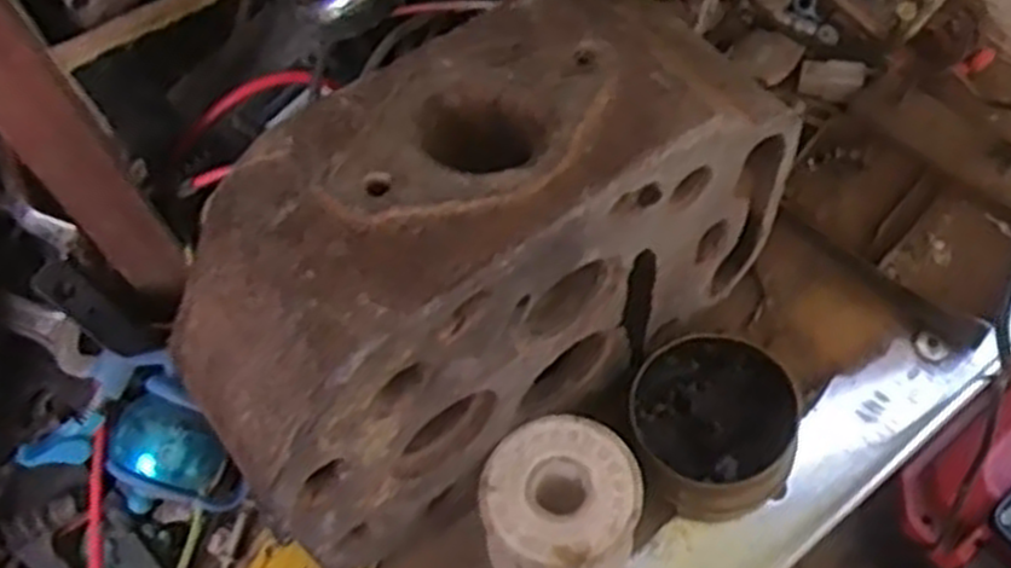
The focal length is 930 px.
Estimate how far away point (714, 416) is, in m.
0.35
